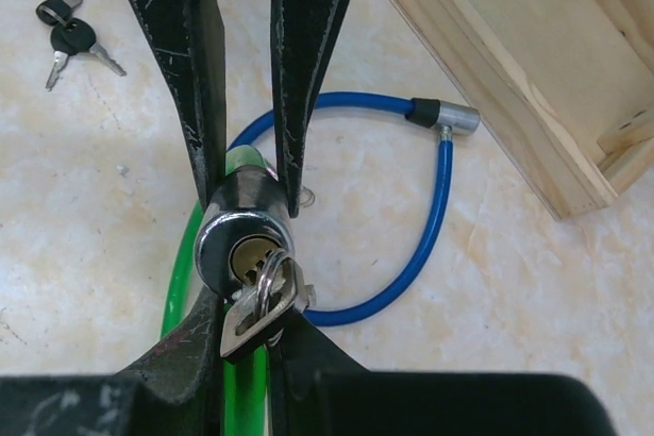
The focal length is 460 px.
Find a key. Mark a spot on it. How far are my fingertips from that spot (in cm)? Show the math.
Where the fingertips would meet: at (253, 292), depth ≈ 14.9 cm
Key: at (79, 34), depth ≈ 34.2 cm
Forward = object depth - fingertip depth = 34.2 - 14.9 = 19.3 cm
Right of the fingertips ≈ -13.6 cm
Down from the fingertips ≈ -16.6 cm
Distance = √(forward² + right² + down²) = √(19.3² + (-13.6)² + (-16.6)²) = 28.9 cm
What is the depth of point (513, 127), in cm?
40.2
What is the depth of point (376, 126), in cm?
39.6
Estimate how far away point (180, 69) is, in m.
0.11
